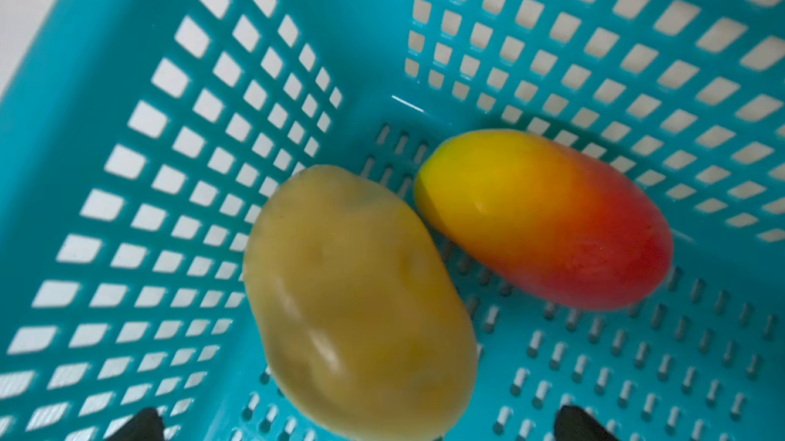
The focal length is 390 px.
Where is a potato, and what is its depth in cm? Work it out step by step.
Location: (361, 309)
Opposite edges: (265, 355), (445, 268)
Span in pixels = sqrt((445 - 265)^2 + (355 - 268)^2) = 200 px
True span: about 6.4 cm
Depth = focal length * true span / span in pixels = 390 * 6.4 / 200 = 12.5 cm
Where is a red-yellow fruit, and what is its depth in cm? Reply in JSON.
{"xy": [542, 217], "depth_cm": 11.8}
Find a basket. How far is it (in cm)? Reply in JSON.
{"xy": [25, 205], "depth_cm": 7.7}
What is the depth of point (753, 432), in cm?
14.3
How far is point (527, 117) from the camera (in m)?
0.148
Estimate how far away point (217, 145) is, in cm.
11.4
